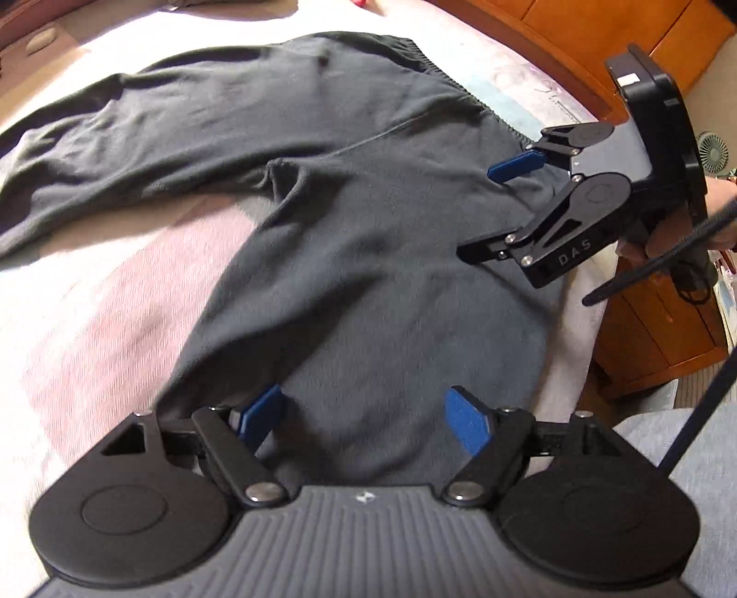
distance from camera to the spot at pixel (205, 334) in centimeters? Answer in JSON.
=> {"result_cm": 15.3}
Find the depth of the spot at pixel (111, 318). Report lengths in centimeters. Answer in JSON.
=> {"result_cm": 14.9}
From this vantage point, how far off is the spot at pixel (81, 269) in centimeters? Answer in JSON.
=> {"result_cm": 15.1}
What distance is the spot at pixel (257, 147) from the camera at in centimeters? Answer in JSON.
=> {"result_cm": 21.4}
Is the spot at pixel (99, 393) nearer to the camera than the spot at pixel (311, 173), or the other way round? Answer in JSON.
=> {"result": "spot at pixel (99, 393)"}
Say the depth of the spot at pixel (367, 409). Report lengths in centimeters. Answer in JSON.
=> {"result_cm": 17.0}
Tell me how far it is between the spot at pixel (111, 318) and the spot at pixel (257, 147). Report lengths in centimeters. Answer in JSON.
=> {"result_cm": 14.8}
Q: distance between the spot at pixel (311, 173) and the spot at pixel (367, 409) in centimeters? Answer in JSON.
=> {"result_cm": 15.0}
